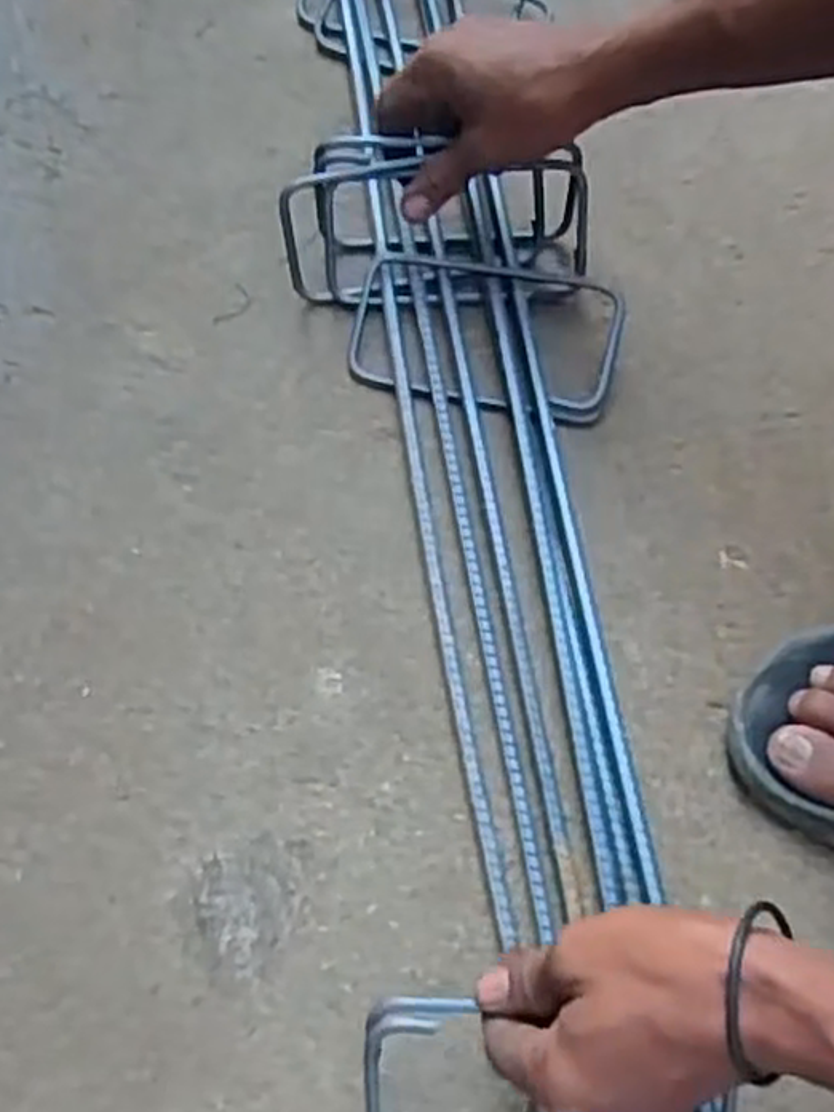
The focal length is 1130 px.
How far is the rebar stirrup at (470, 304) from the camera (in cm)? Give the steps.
Endpoints: (348, 310), (619, 364)
Actual size ≈ 15.0 cm
Size in pixels = √((619 - 348)² + (364 - 310)²) = 276 px
Distance = focal length × actual size / size in pixels = 1130 × 15.0 / 276 = 61.4 cm
